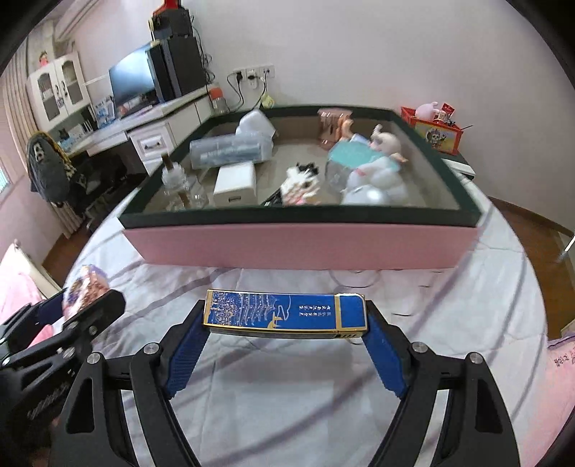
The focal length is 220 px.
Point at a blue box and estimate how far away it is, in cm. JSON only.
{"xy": [286, 315], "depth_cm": 9.5}
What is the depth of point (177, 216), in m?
0.137
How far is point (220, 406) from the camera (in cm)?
10.3
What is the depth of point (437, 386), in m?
0.047
